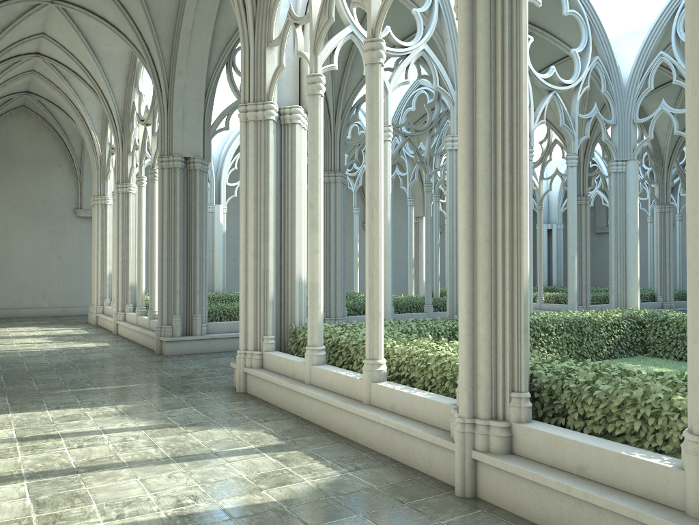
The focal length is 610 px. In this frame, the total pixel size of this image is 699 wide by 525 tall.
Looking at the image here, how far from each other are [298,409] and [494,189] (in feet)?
12.5

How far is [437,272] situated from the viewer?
18.4 metres

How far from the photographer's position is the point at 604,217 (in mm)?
32842

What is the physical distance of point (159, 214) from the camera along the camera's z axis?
12.5 metres

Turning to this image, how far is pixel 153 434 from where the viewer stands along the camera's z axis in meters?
6.32

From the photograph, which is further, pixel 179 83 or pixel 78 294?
pixel 78 294

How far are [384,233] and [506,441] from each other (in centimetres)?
569

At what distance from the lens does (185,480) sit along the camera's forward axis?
492 centimetres

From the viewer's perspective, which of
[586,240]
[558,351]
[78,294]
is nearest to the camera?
[558,351]

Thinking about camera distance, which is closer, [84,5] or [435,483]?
[435,483]

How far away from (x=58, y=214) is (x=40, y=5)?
10947 millimetres

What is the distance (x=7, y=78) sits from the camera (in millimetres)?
17974

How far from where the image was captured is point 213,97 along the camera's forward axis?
519 inches

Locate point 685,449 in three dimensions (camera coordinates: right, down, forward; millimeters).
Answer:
(1868, 1040, 3371)

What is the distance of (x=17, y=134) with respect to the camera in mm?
22292

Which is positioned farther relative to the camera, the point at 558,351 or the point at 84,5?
the point at 84,5

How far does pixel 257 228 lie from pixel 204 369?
3.27m

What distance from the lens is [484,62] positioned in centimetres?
460

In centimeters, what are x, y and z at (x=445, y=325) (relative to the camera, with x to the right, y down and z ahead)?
(150, 97, 944)

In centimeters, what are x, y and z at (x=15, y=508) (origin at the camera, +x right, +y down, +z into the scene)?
(-240, 176, 435)

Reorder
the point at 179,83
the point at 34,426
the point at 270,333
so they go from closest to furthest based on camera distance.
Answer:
the point at 34,426 < the point at 270,333 < the point at 179,83

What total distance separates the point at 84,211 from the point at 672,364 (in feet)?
67.5

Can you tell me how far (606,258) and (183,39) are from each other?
2748cm
